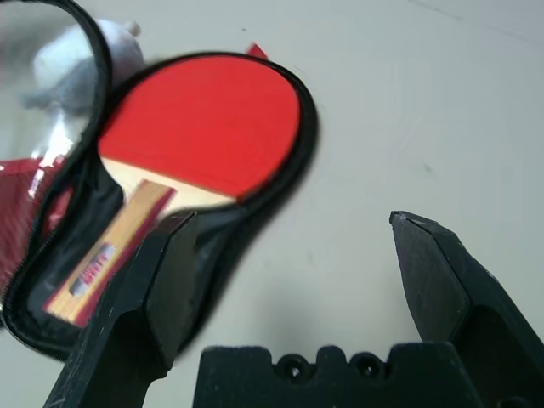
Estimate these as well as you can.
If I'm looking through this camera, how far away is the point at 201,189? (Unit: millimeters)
212 mm
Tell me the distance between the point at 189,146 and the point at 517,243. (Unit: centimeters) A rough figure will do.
21 cm
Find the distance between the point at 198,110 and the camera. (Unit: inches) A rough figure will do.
10 in
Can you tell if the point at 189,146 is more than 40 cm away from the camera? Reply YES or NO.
NO
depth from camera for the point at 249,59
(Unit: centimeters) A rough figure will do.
29 cm
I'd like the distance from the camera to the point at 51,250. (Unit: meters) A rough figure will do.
0.20 m
